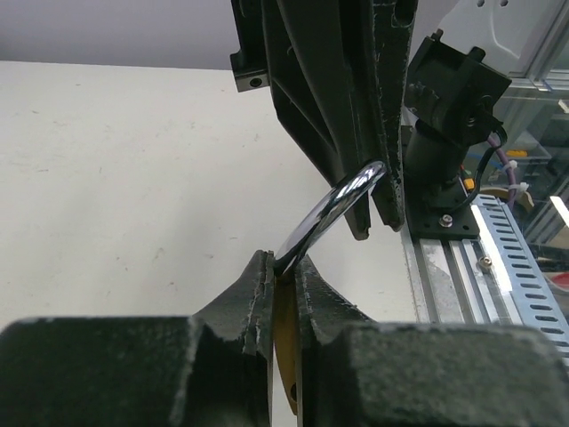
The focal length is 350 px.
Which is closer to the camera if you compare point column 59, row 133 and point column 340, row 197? That would be point column 340, row 197.
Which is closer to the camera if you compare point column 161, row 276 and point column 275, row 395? That would be point column 275, row 395.
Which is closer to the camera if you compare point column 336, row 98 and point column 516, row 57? That would be point column 336, row 98.
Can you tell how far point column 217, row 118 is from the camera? Roughly 49.8 centimeters.
